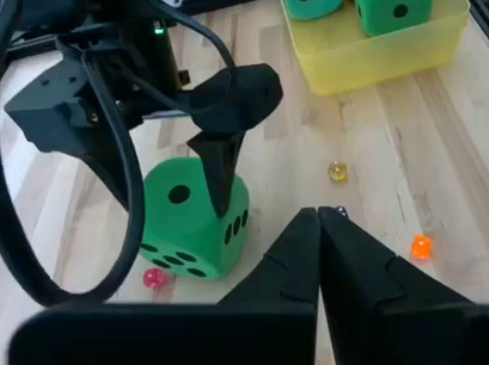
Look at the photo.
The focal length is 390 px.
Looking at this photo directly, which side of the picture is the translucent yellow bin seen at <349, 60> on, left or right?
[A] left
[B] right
B
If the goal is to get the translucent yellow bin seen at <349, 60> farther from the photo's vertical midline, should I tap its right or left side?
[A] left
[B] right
A
